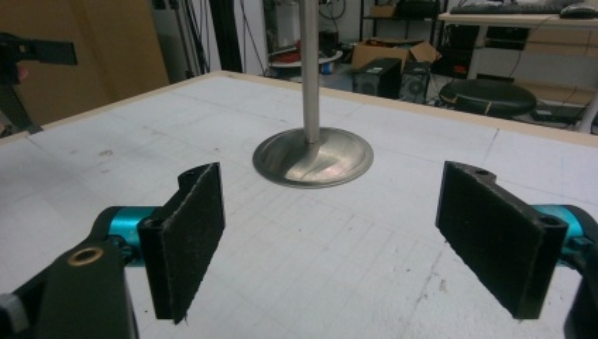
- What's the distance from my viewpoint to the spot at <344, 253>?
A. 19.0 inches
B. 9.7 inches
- B. 9.7 inches
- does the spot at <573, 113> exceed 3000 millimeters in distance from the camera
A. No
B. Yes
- A. No
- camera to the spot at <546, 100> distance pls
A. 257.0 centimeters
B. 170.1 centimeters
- B. 170.1 centimeters
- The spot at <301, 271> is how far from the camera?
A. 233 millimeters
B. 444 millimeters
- A. 233 millimeters
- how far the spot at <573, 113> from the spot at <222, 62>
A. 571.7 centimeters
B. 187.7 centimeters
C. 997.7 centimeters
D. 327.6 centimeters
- B. 187.7 centimeters
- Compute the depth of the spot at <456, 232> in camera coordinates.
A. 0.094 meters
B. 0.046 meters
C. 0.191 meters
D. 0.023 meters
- A. 0.094 meters
